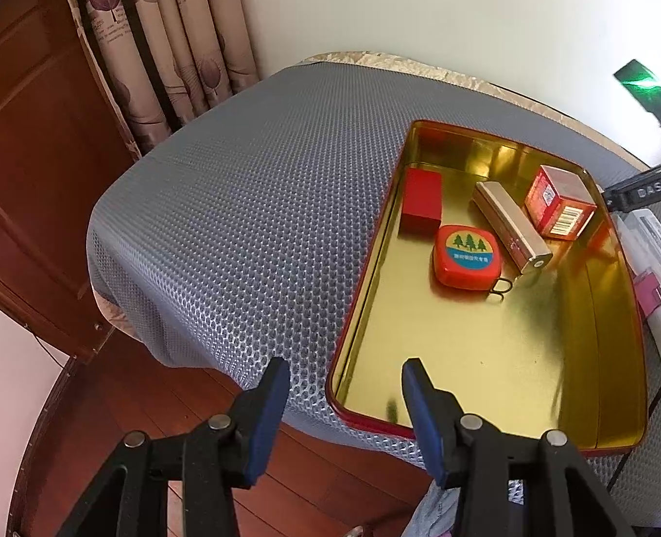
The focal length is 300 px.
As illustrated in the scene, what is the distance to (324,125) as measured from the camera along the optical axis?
1.035 feet

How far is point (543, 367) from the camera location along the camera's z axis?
0.14m

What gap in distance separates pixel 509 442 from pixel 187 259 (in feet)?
0.76

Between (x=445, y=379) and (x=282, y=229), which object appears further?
(x=282, y=229)

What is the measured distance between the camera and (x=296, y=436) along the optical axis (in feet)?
2.14

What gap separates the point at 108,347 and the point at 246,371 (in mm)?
988

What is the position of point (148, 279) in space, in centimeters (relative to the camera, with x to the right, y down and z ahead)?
(-15.8, 0.9, 22.3)

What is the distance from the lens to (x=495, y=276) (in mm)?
163

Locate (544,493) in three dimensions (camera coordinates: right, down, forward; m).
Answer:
(0.050, 0.053, 0.041)

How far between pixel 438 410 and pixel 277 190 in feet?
0.73

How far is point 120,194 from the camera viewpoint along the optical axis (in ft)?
0.92

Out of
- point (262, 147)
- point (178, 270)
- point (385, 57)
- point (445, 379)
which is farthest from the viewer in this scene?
point (385, 57)

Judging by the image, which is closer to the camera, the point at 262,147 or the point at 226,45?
the point at 262,147

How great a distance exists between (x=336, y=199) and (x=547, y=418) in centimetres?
22.0

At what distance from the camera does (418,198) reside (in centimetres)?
20.8

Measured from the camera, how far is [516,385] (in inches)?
5.48

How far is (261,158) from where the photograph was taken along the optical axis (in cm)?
28.5
